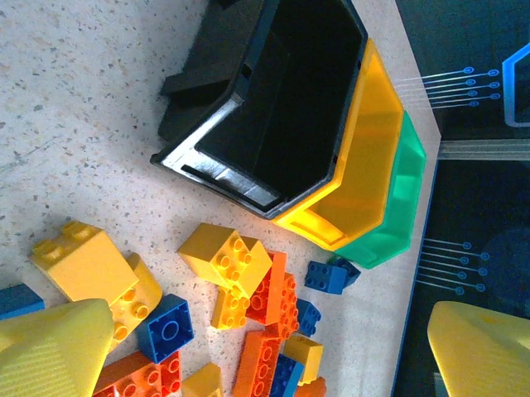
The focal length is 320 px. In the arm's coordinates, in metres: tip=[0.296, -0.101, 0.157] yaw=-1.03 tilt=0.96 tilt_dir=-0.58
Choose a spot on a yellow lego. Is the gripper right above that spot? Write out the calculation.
Yellow lego: pixel (81, 260)
Going straight down, the gripper lands at: (93, 250)
Gap right in the picture ≈ -0.005 m
Gap up in the picture ≈ -0.005 m
Picture right, in the arm's axes = (cos(yaw), sin(yaw)) = (cos(-1.03), sin(-1.03)) = (0.515, -0.857)
Picture up, in the arm's axes = (-sin(yaw), cos(yaw)) = (0.857, 0.515)
Move = gap right × picture right + gap up × picture up = -0.005 × (0.515, -0.857) + (-0.005) × (0.857, 0.515) = (-0.007, 0.002) m
New position = tip + move = (0.296, -0.101) + (-0.007, 0.002) = (0.289, -0.099) m
Length of the move = √((-0.007)² + 0.002²) = 0.007 m
Lined up (within 0.02 m)? 0.007 < 0.02, so yes
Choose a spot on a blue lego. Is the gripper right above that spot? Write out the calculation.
Blue lego: pixel (166, 330)
Going straight down, the gripper lands at: (93, 250)
Gap right in the picture ≈ 0.052 m
Gap up in the picture ≈ -0.071 m
Picture right, in the arm's axes = (cos(yaw), sin(yaw)) = (cos(-1.03), sin(-1.03)) = (0.515, -0.857)
Picture up, in the arm's axes = (-sin(yaw), cos(yaw)) = (0.857, 0.515)
Move = gap right × picture right + gap up × picture up = 0.052 × (0.515, -0.857) + (-0.071) × (0.857, 0.515) = (-0.034, -0.081) m
New position = tip + move = (0.296, -0.101) + (-0.034, -0.081) = (0.262, -0.182) m
Length of the move = √((-0.034)² + (-0.081)²) = 0.088 m
Lined up (within 0.02 m)? 0.088 ≥ 0.02, so no
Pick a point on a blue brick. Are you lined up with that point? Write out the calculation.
Blue brick: pixel (325, 277)
Going straight down, the gripper lands at: (93, 250)
Gap right in the picture ≈ 0.255 m
Gap up in the picture ≈ -0.087 m
Picture right, in the arm's axes = (cos(yaw), sin(yaw)) = (cos(-1.03), sin(-1.03)) = (0.515, -0.857)
Picture up, in the arm's axes = (-sin(yaw), cos(yaw)) = (0.857, 0.515)
Move = gap right × picture right + gap up × picture up = 0.255 × (0.515, -0.857) + (-0.087) × (0.857, 0.515) = (0.057, -0.263) m
New position = tip + move = (0.296, -0.101) + (0.057, -0.263) = (0.353, -0.364) m
Length of the move = √(0.057² + (-0.263)²) = 0.269 m
Lined up (within 0.02 m)? 0.269 ≥ 0.02, so no
